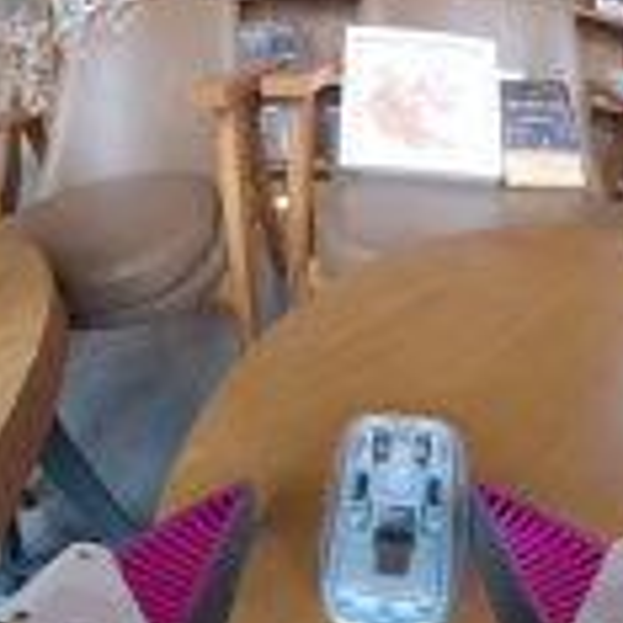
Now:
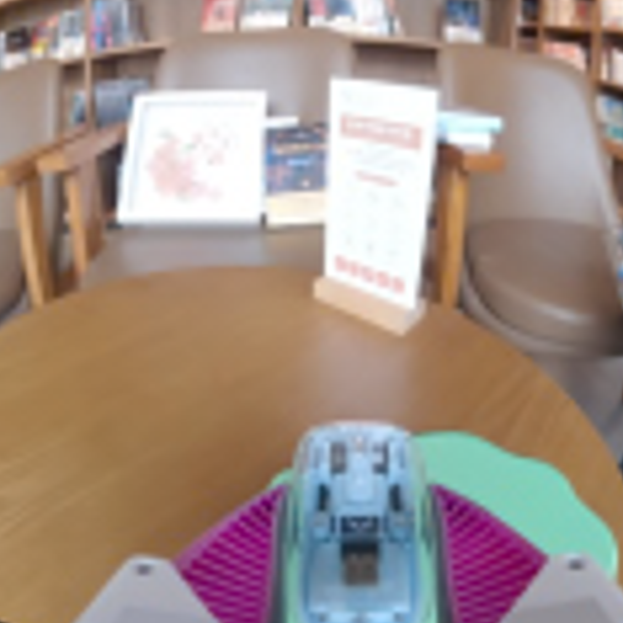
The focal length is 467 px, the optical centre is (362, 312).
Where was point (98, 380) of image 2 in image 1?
[553, 361]
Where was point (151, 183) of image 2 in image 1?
[373, 126]
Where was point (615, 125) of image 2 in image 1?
out of view
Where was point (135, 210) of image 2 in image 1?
[357, 154]
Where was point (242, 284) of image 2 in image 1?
[610, 249]
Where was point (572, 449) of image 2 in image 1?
out of view
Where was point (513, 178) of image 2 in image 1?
out of view
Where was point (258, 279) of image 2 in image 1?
[621, 244]
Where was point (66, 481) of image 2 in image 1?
[609, 504]
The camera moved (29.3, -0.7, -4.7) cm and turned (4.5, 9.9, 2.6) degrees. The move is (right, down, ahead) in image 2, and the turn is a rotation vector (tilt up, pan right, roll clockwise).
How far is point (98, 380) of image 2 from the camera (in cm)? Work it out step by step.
In image 1: (553, 361)
Lens distortion: too large to triangulate
Estimated depth ≈ 34.0 cm
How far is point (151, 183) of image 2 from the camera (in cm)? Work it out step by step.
In image 1: (373, 126)
Lens distortion: too large to triangulate
Estimated depth ≈ 84.7 cm
